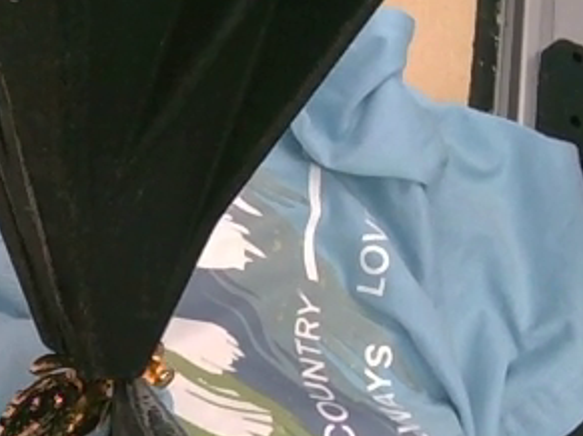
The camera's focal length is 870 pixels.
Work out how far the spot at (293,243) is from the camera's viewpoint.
Somewhere near 379 millimeters.
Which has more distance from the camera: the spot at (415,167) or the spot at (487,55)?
The spot at (487,55), by depth.
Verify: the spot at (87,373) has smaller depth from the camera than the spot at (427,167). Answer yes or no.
Yes.
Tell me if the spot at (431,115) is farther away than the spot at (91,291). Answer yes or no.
Yes.
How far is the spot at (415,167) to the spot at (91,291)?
Around 296 millimeters, point to point.
